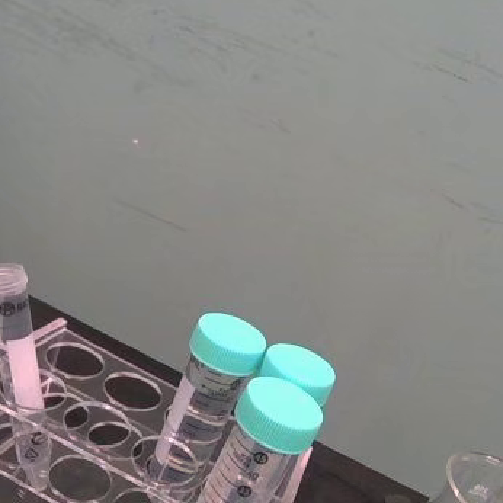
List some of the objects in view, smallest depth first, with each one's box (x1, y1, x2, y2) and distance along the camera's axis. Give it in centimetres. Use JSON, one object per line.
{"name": "teal cap", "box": [236, 377, 323, 455], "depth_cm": 23.6}
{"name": "centrifuge tube with teal cap", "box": [145, 313, 266, 488], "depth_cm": 25.2}
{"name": "teal cap", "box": [189, 313, 266, 377], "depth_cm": 25.3}
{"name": "teal cap", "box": [259, 343, 336, 406], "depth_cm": 26.3}

